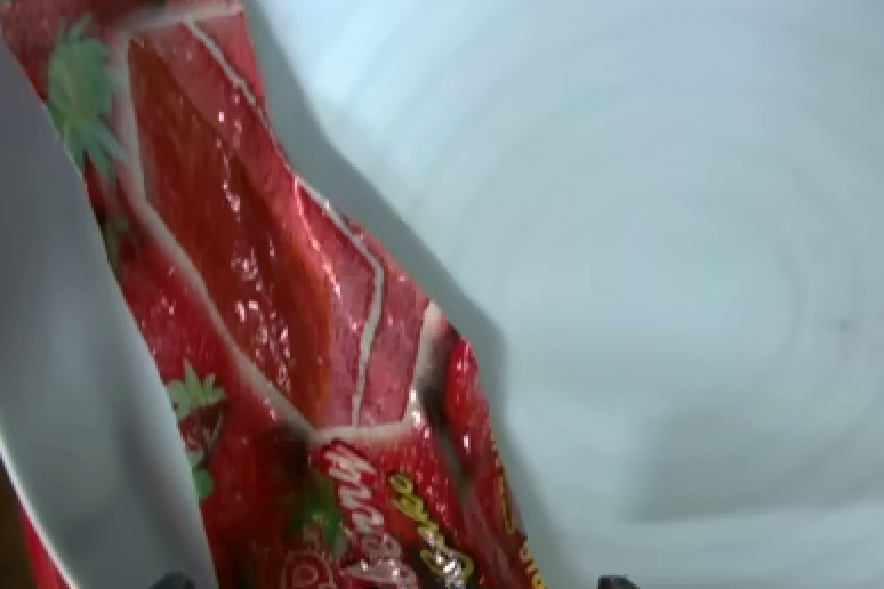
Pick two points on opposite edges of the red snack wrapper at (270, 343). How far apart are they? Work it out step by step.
Actual span ≈ 3.7 cm
Endpoints: (166, 380), (420, 291)
Span in pixels = √((420 − 166)² + (380 − 291)²) = 269 px
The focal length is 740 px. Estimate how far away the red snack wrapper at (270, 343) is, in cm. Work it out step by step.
Depth = focal length × actual span / span in pixels = 740 × 3.7 / 269 = 10.2 cm
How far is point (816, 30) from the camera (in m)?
0.091
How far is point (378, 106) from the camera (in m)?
0.103
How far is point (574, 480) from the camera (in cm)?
11.5
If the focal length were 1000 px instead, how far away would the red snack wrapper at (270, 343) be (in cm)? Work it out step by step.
Depth = focal length × actual span / span in pixels = 1000 × 3.7 / 269 = 13.8 cm
